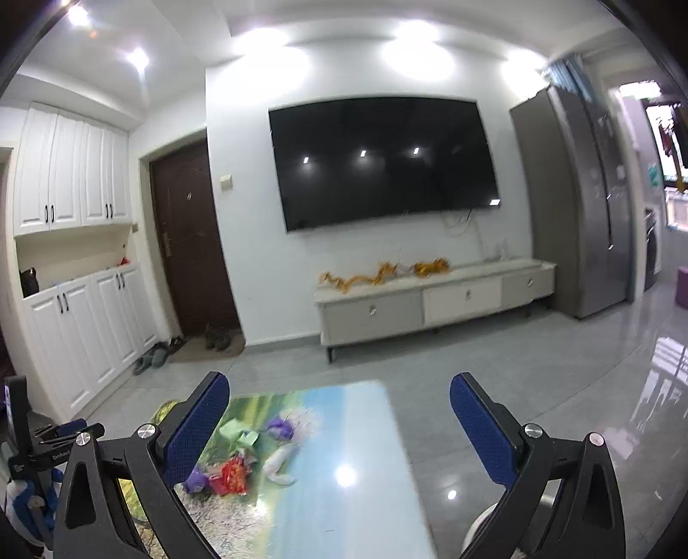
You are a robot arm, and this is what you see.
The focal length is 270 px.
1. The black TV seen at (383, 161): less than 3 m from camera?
Yes
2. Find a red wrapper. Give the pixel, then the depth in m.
(232, 471), 0.3 m
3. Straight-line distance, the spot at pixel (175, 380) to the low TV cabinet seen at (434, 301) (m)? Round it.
1.9 m
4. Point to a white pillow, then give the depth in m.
I can't spot any white pillow.
